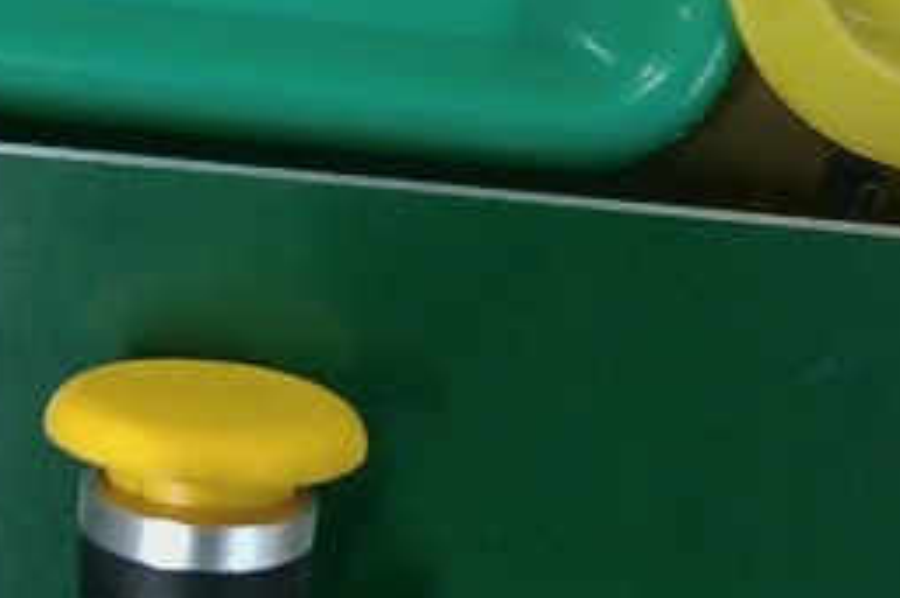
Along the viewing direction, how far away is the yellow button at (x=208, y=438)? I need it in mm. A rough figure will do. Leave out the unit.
195
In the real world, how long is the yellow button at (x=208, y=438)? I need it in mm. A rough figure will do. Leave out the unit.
41
